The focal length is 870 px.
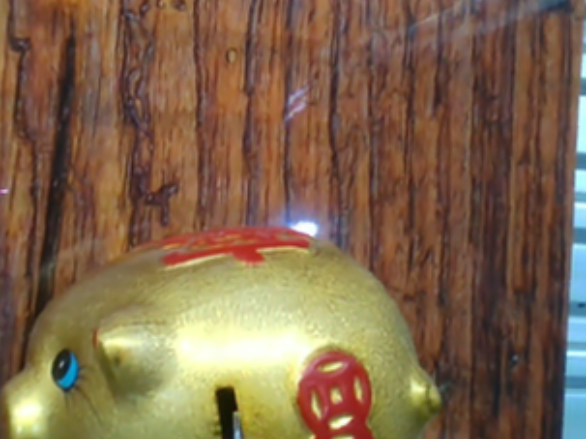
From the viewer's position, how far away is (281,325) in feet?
0.96

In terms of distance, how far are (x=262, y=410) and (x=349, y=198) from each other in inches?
6.50

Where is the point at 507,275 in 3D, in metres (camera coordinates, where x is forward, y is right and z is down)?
(0.461, 0.111, 0.029)

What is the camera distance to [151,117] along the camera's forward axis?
1.285 feet

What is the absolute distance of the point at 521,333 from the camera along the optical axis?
464 mm

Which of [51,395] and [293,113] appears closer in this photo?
[51,395]

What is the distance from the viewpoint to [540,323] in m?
0.47

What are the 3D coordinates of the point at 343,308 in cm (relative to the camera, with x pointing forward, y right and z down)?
(30.9, 1.8, 3.1)

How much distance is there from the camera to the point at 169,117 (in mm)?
395

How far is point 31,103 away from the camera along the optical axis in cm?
37.3

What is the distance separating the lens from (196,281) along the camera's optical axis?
0.987 feet

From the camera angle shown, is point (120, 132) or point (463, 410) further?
point (463, 410)

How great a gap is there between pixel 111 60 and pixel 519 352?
10.08 inches

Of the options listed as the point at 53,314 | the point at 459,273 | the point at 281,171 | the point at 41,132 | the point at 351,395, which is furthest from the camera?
the point at 459,273

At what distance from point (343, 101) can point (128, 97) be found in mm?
105

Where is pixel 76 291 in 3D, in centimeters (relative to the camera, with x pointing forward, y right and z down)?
(32.0, -8.0, 2.6)

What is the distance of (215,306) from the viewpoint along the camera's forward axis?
0.963 ft

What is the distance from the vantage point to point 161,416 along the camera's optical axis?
0.920 feet

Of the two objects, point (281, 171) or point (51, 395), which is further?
point (281, 171)

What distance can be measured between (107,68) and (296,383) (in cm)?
17.6

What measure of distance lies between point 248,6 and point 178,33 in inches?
1.43

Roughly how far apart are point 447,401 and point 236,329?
0.20 meters

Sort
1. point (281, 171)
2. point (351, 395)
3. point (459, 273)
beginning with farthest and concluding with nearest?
point (459, 273), point (281, 171), point (351, 395)
